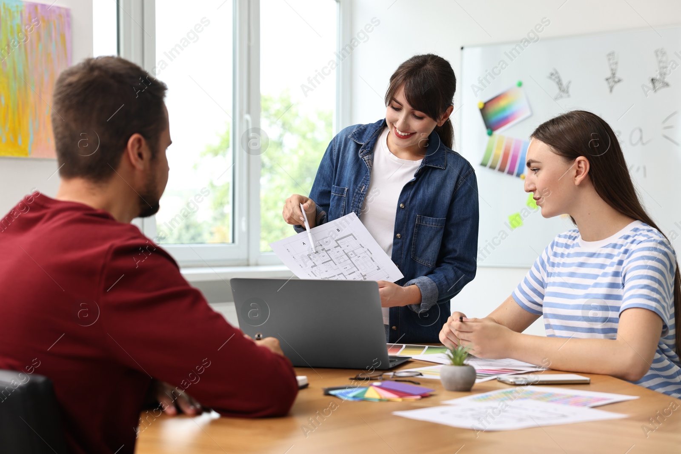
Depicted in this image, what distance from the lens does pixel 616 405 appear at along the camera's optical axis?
1126mm

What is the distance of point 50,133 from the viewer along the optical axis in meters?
2.39

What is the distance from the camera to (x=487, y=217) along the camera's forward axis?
365 cm

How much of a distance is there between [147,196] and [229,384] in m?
0.35

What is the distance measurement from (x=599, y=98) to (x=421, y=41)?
112cm

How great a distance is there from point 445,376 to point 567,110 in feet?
8.55

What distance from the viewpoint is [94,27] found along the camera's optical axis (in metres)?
2.79

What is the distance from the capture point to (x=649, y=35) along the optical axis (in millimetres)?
3209

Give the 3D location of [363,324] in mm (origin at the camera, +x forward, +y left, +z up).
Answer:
(1331, -49, -208)

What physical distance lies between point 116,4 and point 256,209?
1295 mm

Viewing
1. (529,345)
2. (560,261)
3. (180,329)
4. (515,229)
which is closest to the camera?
(180,329)

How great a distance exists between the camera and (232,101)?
3482 millimetres

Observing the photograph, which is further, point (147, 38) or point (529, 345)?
point (147, 38)

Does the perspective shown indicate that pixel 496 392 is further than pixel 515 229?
No

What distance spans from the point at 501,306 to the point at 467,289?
1.85m

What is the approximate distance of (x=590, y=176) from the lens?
1614mm

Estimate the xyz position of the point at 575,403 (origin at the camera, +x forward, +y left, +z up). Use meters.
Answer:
(1.13, -0.42, -0.32)

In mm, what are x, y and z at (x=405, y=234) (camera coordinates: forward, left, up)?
(1872, -195, -23)

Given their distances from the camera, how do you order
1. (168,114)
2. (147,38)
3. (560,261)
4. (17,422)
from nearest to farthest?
(17,422) → (168,114) → (560,261) → (147,38)

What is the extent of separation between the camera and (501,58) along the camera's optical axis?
11.8 feet

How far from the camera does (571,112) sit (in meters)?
1.69

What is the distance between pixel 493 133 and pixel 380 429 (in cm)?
293
